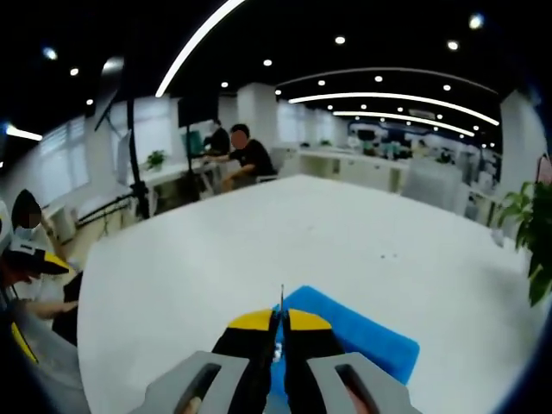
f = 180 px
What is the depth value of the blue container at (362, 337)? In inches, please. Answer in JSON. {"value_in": 6.4}
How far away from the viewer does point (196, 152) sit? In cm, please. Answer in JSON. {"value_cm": 149.4}
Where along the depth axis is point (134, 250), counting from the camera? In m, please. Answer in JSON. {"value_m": 0.379}
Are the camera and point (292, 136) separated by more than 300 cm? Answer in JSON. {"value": true}
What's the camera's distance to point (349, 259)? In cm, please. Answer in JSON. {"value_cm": 35.0}
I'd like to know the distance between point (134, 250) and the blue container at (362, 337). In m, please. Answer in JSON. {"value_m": 0.536}
